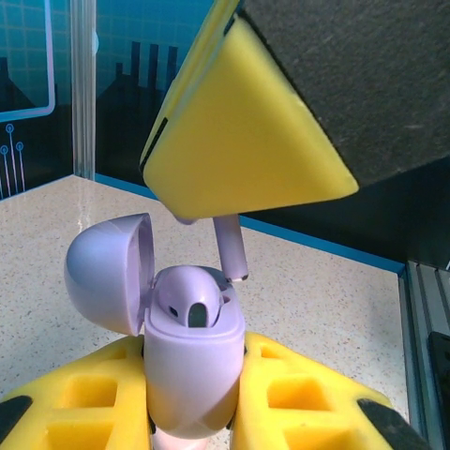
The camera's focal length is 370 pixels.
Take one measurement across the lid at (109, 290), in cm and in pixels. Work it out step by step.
True size ≈ 2.2 cm
Opposite edges: (109, 220), (109, 329)
Size in the image = 329 − 220 = 109 px
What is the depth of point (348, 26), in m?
0.056
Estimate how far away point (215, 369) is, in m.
0.064
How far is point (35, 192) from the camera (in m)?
0.748
